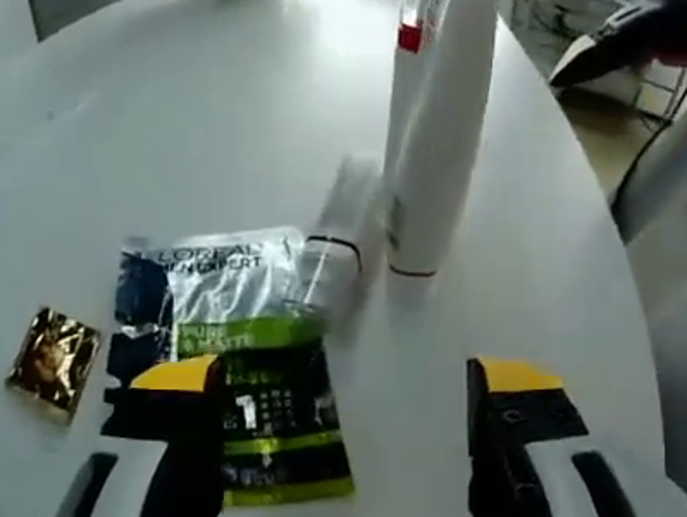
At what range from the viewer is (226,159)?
278 mm

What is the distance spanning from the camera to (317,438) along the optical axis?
156mm

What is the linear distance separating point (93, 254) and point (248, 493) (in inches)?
7.33

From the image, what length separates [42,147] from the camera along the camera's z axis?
29.4 centimetres

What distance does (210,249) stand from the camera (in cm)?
22.0

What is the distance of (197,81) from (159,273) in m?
0.28

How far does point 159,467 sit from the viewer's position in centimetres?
6.1

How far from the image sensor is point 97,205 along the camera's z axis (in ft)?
0.79

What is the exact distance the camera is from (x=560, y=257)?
22.1cm

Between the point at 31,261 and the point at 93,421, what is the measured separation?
0.475ft

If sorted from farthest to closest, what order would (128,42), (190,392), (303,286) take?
(128,42)
(303,286)
(190,392)

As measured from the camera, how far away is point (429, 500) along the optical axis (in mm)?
137

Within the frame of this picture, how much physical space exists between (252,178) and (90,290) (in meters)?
0.14

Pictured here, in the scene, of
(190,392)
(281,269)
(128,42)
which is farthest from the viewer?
(128,42)

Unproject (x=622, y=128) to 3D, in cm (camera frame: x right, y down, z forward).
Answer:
(189.7, -77.8, 181.7)

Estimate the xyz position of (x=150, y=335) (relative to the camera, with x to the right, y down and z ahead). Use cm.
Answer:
(-10.5, 4.6, 17.9)

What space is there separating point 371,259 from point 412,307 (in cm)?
3.7

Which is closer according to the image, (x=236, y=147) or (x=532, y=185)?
(x=532, y=185)

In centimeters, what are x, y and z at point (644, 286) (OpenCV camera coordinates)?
(23.3, 3.4, 21.3)

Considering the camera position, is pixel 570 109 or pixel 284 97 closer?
pixel 284 97

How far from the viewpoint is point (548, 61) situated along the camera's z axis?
1694mm

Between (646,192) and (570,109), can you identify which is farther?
(570,109)

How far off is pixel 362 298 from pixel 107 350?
151 mm
